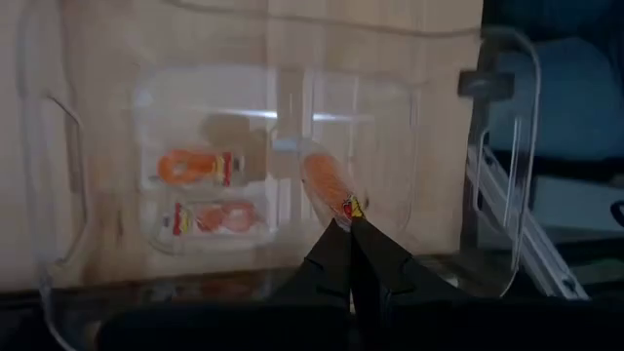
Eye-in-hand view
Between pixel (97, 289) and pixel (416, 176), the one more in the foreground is pixel (97, 289).
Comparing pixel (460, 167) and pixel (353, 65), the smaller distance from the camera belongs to pixel (353, 65).
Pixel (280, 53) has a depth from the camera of 245 millimetres.
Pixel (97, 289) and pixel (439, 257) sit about 299 millimetres from each other.
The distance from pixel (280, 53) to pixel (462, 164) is 201 millimetres.
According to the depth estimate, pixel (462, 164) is 307 millimetres from the camera.
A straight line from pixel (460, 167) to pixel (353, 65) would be 145 millimetres long.
